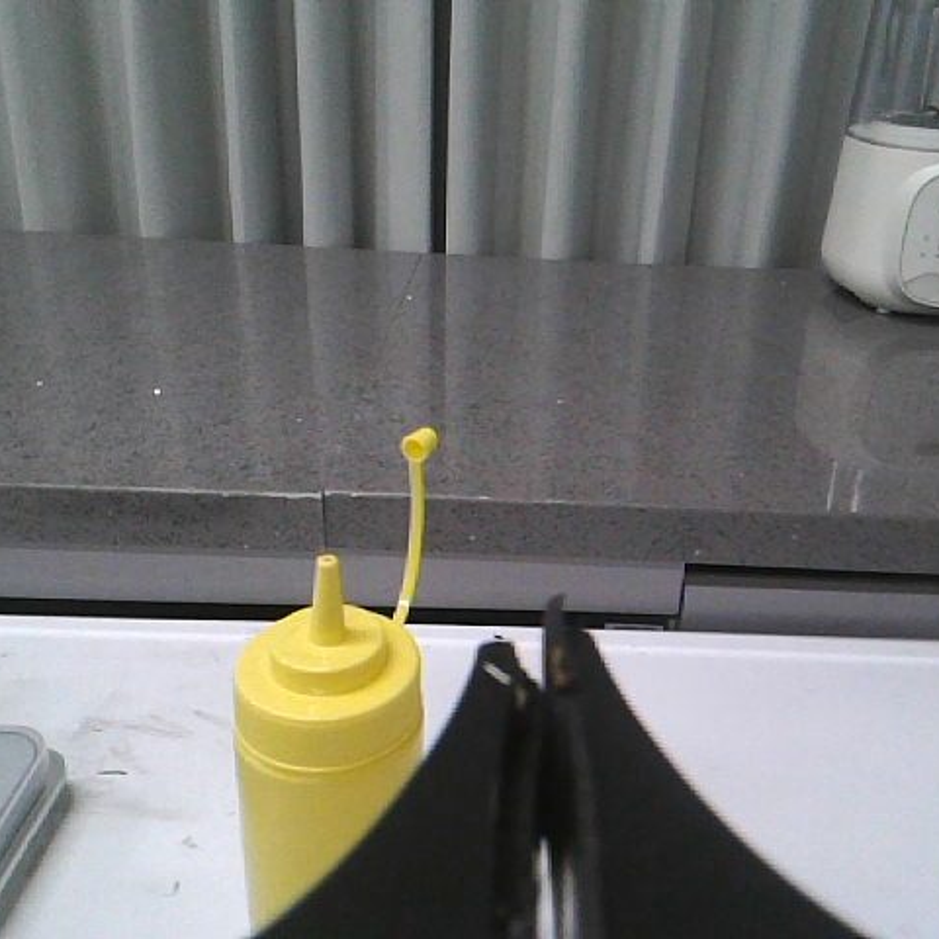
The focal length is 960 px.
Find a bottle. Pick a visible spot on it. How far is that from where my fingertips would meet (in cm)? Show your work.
Where the fingertips would meet: pixel (544, 711), depth ≈ 11.7 cm
Bottle: pixel (327, 679), depth ≈ 30.1 cm
Ahead = object depth - fingertip depth = 30.1 - 11.7 = 18.4 cm
Right of the fingertips ≈ -6.3 cm
Down from the fingertips ≈ 4.1 cm
Total distance = √(ahead² + right² + down²) = √(18.4² + (-6.3)² + 4.1²) = 19.9 cm
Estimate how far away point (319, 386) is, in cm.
73.5
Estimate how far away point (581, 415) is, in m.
0.71
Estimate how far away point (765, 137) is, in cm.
108.3
